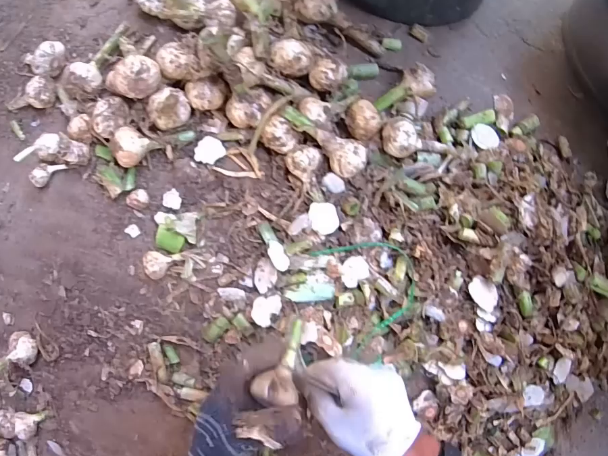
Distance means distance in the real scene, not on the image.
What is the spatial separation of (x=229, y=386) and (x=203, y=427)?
0.046m

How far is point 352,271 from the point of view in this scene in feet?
1.655

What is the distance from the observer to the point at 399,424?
337mm

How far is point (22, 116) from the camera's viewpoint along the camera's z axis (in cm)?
54.2

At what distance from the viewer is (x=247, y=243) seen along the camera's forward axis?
0.530 m

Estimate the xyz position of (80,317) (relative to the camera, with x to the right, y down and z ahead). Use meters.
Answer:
(-0.325, 0.124, 0.534)

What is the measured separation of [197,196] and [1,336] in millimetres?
413

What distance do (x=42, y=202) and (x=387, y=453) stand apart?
578 millimetres

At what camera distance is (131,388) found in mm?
530

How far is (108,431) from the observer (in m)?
0.532

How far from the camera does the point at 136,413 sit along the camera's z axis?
53.6cm

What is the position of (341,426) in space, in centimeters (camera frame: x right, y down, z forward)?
(3.9, 17.4, 34.0)

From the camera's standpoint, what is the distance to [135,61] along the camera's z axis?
45.6cm

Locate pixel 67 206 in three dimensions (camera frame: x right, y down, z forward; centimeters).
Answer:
(-34.2, -4.1, 54.0)

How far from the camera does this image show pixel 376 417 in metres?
0.326
